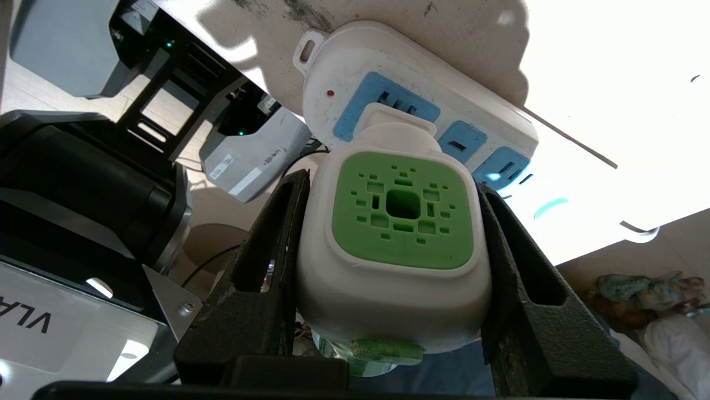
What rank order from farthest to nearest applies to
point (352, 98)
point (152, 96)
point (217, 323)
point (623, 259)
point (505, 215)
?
point (623, 259)
point (152, 96)
point (352, 98)
point (505, 215)
point (217, 323)

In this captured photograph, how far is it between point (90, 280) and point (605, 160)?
1.130 feet

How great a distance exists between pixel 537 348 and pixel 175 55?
2.437 ft

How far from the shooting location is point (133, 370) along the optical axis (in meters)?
0.294

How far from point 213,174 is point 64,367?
2.225 feet

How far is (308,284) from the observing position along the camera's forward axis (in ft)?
0.269

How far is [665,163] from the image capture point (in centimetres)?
19.3

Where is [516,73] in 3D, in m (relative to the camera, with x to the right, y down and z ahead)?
(0.076, -0.061, 0.170)

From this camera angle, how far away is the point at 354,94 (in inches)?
6.06

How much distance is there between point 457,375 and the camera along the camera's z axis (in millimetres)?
1198

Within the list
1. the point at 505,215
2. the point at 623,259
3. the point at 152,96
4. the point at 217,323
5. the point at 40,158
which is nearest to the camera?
the point at 217,323

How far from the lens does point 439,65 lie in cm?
15.8

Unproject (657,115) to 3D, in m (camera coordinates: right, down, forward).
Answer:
(0.146, -0.041, 0.173)

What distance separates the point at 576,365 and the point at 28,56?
919 mm

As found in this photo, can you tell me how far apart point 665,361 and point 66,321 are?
70.09 inches

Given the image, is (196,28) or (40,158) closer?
(196,28)

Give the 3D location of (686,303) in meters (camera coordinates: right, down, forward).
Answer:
(1.276, 0.396, 1.376)

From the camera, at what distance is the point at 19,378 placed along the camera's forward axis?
21.6 cm

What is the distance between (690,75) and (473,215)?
14.8 cm

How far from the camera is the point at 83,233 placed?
27.8 cm

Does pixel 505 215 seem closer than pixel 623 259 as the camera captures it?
Yes

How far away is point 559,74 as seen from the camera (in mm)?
166

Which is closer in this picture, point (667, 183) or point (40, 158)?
point (667, 183)
